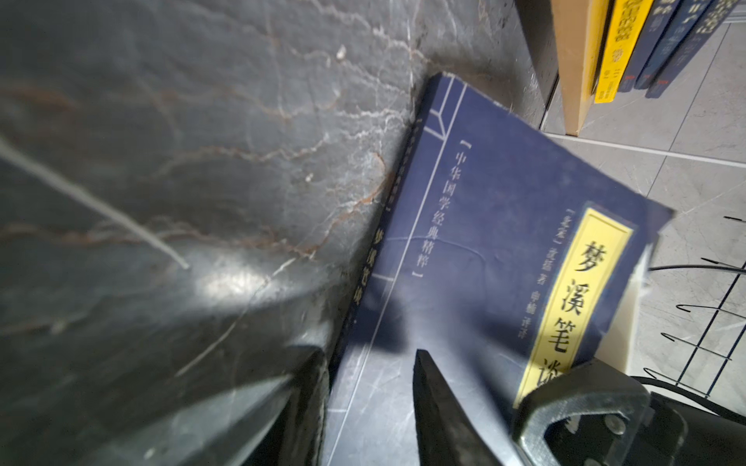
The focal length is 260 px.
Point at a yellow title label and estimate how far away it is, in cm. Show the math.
Pixel: (602, 237)
Opposite edges: (531, 390), (610, 218)
Size in the image = √((610 - 531)² + (390 - 218)²) = 189 px
Actual size ≈ 8.7 cm
Distance = focal length · actual size / size in the image = 260 · 8.7 / 189 = 12.0 cm
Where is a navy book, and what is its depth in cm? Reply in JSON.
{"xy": [511, 237], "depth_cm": 10.4}
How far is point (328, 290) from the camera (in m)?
0.086
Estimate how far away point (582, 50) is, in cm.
11.2
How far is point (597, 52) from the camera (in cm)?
15.2
